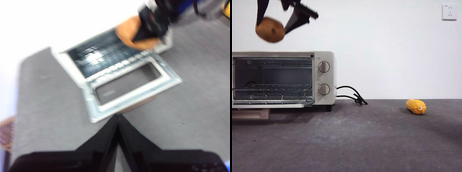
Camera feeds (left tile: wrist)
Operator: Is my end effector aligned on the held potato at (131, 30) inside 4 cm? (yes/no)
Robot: No.
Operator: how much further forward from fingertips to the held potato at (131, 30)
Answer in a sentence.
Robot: The held potato at (131, 30) lies ahead of the gripper tips, along the gripper axis, by 344 mm.
